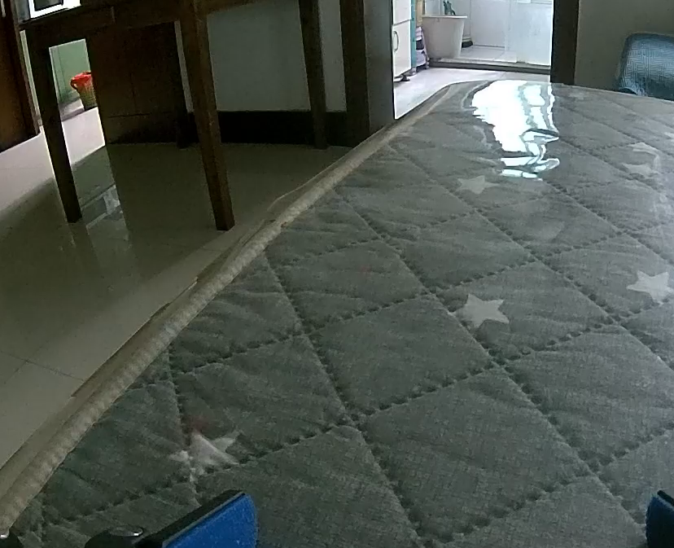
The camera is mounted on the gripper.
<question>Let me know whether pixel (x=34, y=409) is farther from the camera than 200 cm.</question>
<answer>no</answer>
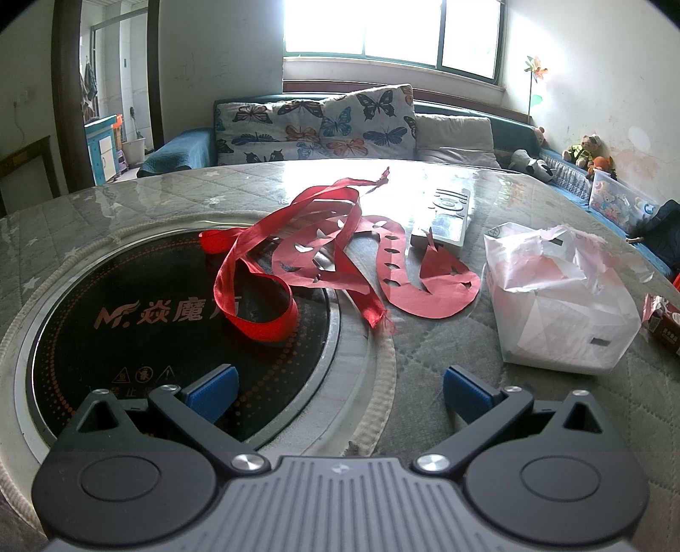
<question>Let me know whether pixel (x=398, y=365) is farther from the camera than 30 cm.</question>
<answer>no</answer>
